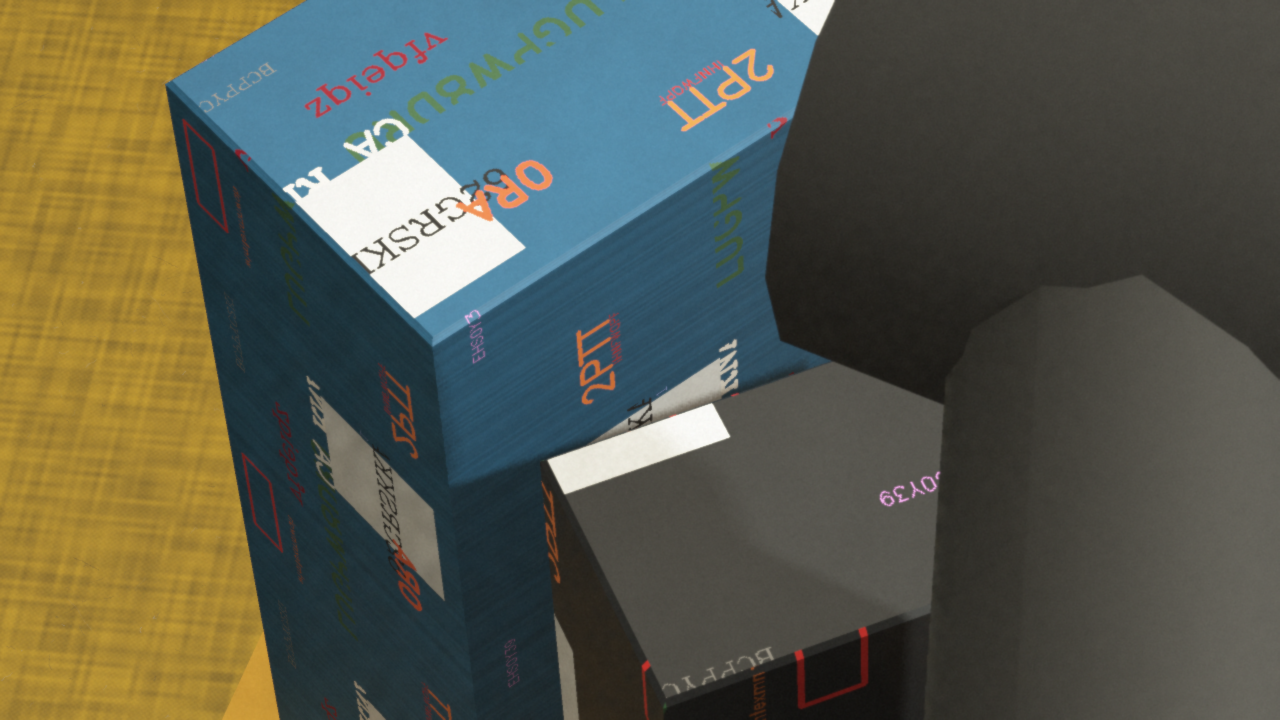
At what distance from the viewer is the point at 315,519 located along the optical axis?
2.246 feet

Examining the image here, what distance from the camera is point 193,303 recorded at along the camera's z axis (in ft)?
5.996

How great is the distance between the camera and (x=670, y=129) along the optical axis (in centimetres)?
62.5

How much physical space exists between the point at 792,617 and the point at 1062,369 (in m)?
0.152

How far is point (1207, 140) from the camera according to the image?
1.369ft

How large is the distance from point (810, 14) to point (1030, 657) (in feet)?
0.784

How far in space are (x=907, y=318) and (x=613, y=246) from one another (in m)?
0.186

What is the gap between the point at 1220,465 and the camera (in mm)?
413

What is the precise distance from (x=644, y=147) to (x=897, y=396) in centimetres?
5.9

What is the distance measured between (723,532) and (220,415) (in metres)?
1.228

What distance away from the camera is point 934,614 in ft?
1.411

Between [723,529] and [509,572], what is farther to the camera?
[509,572]

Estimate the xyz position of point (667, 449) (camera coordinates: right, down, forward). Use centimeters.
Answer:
(0.4, 1.1, 58.4)

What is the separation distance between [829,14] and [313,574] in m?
0.286

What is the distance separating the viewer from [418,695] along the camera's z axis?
689 millimetres

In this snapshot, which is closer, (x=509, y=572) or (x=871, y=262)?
(x=871, y=262)

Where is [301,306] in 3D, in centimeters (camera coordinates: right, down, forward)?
(-4.7, -0.7, 63.8)

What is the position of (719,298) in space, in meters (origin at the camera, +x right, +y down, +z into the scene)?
(0.011, -0.009, 0.644)

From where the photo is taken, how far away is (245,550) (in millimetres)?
1750

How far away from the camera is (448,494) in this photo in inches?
24.80

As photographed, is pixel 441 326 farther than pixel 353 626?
No

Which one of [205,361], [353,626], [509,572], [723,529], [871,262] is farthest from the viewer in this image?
[205,361]

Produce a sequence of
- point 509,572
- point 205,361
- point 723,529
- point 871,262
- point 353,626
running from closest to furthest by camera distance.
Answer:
point 871,262, point 723,529, point 509,572, point 353,626, point 205,361
